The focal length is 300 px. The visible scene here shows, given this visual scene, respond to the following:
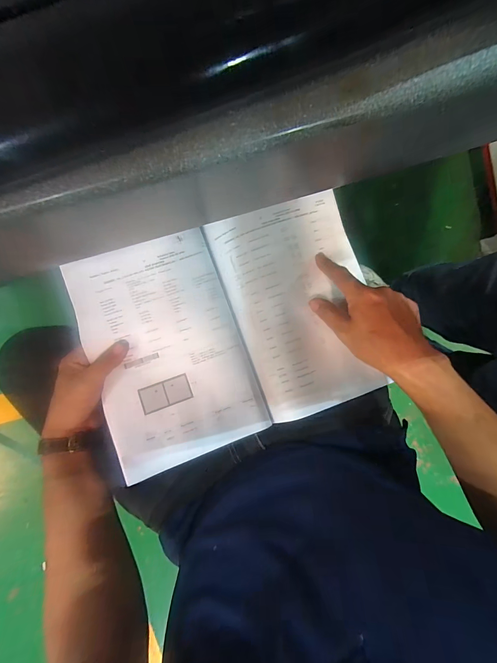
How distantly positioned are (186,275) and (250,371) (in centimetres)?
15.8

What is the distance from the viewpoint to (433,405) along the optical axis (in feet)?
0.968

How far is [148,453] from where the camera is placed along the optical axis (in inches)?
14.64

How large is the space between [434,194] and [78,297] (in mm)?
1256

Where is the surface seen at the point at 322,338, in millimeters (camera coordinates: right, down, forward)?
(98, 9, 397)

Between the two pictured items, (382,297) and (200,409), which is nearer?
(382,297)

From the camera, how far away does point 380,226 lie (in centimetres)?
122.0

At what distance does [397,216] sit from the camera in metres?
1.186

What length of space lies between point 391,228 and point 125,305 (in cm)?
116.4

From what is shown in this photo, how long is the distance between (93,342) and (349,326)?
317 millimetres

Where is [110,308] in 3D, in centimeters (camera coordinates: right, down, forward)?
(-18.2, -3.0, 39.6)

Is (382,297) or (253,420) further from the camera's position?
(253,420)

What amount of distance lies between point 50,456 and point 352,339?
1.260 feet

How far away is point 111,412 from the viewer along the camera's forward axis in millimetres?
378

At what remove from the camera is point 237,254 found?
40.9cm

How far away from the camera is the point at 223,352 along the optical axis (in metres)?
0.405

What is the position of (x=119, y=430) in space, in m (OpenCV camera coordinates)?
(-0.161, 0.123, 0.374)

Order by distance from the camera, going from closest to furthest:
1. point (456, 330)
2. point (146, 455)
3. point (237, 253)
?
point (146, 455), point (237, 253), point (456, 330)

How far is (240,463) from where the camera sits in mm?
400

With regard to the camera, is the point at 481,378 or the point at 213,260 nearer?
the point at 213,260

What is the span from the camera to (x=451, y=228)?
114.4cm

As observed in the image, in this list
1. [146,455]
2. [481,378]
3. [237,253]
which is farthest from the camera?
[481,378]

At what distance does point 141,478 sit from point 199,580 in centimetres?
12.7
